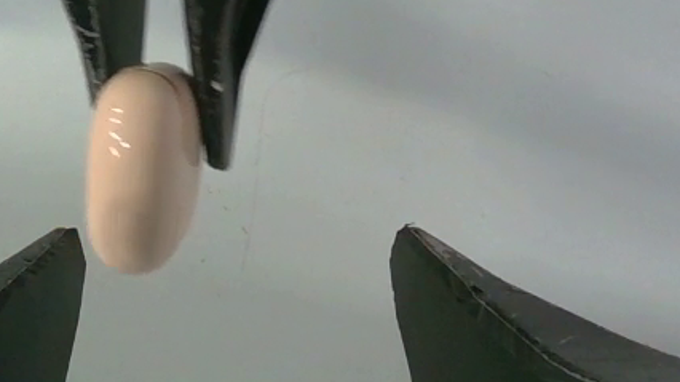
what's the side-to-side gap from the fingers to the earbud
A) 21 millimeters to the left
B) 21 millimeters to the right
A) 21 millimeters to the left
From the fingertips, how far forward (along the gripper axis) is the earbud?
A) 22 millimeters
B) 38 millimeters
A) 22 millimeters
